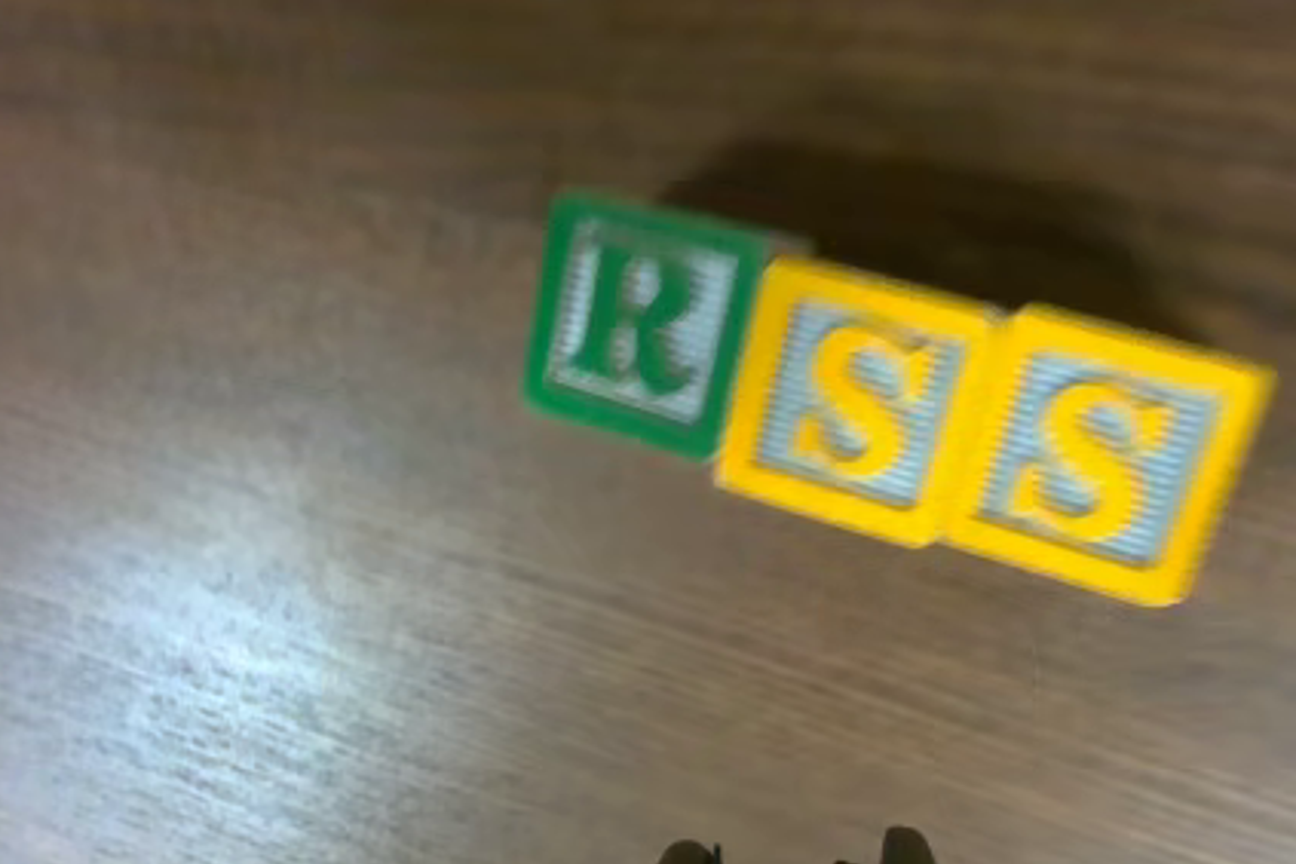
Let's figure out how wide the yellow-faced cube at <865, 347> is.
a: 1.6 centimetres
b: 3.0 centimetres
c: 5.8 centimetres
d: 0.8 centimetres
b

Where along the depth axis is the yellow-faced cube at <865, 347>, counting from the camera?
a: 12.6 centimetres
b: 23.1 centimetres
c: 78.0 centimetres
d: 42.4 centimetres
a

